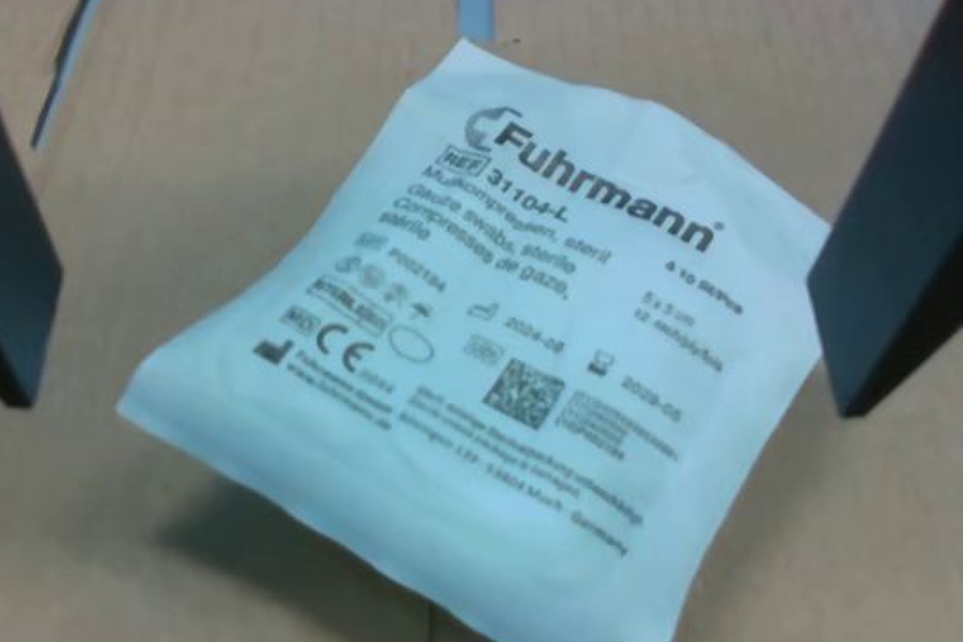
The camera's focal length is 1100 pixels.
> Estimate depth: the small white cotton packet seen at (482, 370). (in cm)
Close to 14.4 centimeters.
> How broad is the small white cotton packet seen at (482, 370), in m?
Around 0.069 meters, I'd say.
